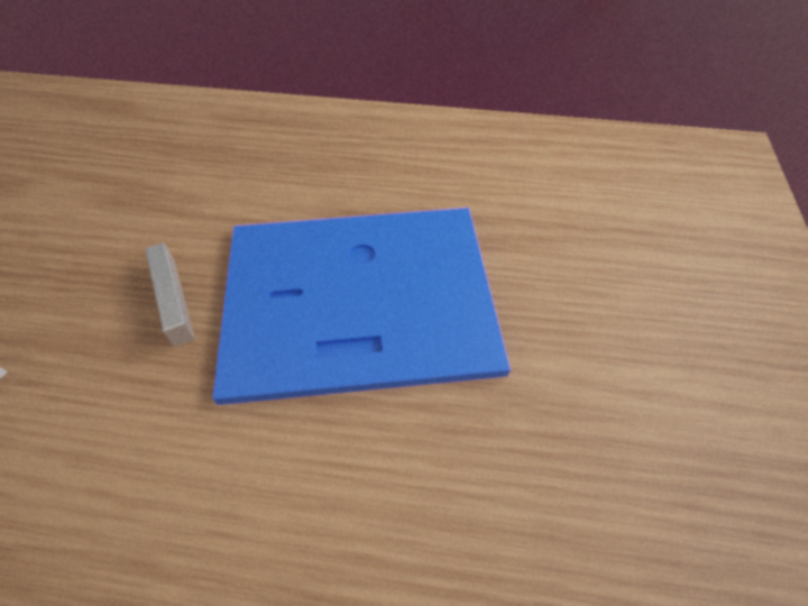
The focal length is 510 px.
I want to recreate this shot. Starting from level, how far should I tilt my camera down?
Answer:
55°
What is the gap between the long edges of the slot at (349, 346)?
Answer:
0.4 inches
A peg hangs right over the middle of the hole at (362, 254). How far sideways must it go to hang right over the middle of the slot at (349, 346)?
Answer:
2.6 inches
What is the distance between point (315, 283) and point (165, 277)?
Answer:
3.3 inches
